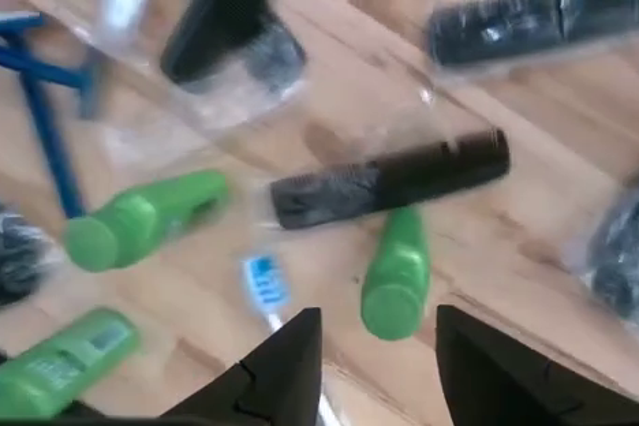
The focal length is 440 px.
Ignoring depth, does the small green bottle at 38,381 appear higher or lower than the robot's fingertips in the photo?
Lower.

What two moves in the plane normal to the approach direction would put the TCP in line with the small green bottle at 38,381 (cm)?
16.4 centimeters to the left, 8.6 centimeters down.

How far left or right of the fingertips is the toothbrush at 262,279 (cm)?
5.7 centimeters to the left.

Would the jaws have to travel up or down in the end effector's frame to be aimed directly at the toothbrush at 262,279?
Down.

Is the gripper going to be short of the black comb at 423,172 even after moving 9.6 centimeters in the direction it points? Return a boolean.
True

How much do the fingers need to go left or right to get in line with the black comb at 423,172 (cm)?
3.2 centimeters to the right.

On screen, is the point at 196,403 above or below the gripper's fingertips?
Below.

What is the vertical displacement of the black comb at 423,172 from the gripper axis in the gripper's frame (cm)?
1.0 centimeters up.

